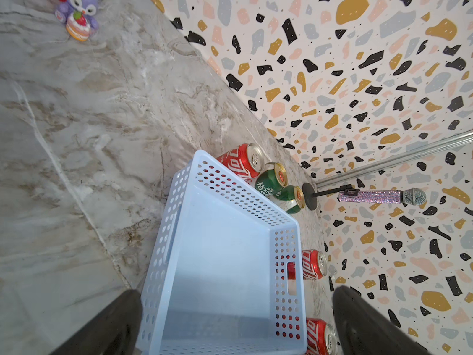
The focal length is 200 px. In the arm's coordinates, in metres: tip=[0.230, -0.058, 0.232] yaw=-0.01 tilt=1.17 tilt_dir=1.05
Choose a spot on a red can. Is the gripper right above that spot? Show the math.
Red can: pixel (243, 159)
Spot straight below the gripper: (89, 295)
Gap right in the picture ~ 0.144 m
Gap up in the picture ~ 0.193 m
Picture right, in the arm's axes = (cos(yaw), sin(yaw)) = (cos(-0.01), sin(-0.01)) = (1.000, -0.010)
Picture up, in the arm's axes = (-sin(yaw), cos(yaw)) = (0.010, 1.000)
Move = gap right * picture right + gap up * picture up = 0.144 * (1.000, -0.010) + 0.193 * (0.010, 1.000) = (0.146, 0.192) m
Goal = tip + move = (0.230, -0.058) + (0.146, 0.192) = (0.376, 0.134) m
Length of the move = sqrt(0.146**2 + 0.192**2) = 0.241 m
Lined up (within 0.02 m)? 0.241 >= 0.02, so no
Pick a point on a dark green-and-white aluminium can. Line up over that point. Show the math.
Dark green-and-white aluminium can: pixel (288, 198)
Spot straight below the gripper: (89, 295)
Gap right in the picture ~ 0.309 m
Gap up in the picture ~ 0.178 m
Picture right, in the arm's axes = (cos(yaw), sin(yaw)) = (cos(-0.01), sin(-0.01)) = (1.000, -0.010)
Picture up, in the arm's axes = (-sin(yaw), cos(yaw)) = (0.010, 1.000)
Move = gap right * picture right + gap up * picture up = 0.309 * (1.000, -0.010) + 0.178 * (0.010, 1.000) = (0.311, 0.175) m
Goal = tip + move = (0.230, -0.058) + (0.311, 0.175) = (0.541, 0.117) m
Length of the move = sqrt(0.311**2 + 0.175**2) = 0.357 m
Already lined up (within 0.02 m)? 0.357 >= 0.02, so no
